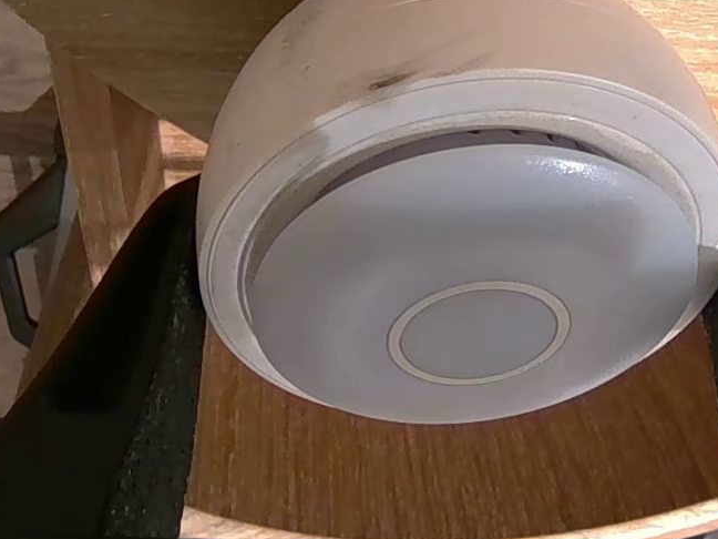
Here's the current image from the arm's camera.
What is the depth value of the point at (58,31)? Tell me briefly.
Its depth is about 13.9 centimetres.
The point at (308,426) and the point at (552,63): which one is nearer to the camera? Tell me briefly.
The point at (552,63).
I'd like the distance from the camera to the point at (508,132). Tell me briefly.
Looks like 8.7 centimetres.
